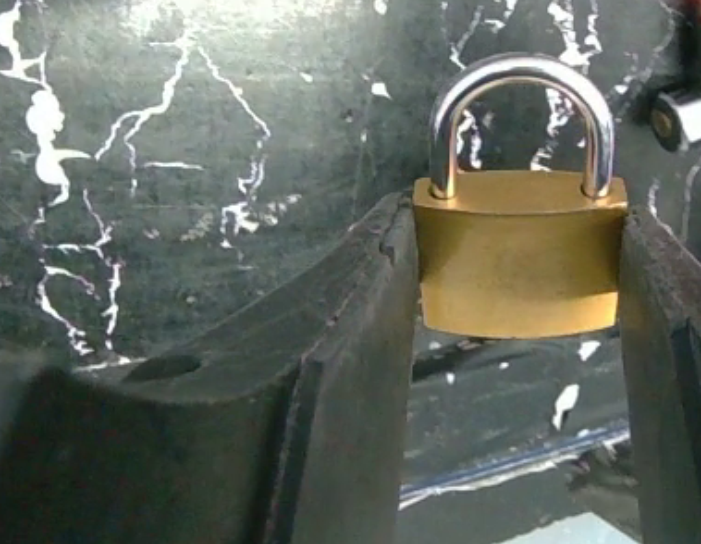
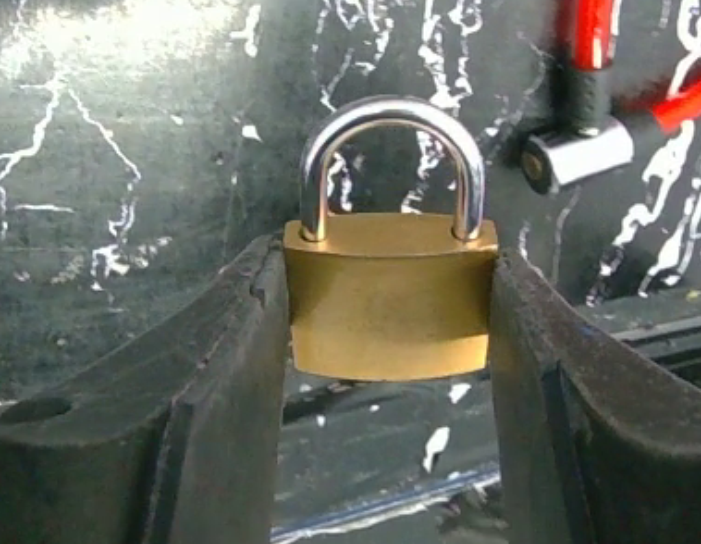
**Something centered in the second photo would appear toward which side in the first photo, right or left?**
right

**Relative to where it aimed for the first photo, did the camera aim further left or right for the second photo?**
right

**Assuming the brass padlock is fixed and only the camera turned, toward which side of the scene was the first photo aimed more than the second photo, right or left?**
left

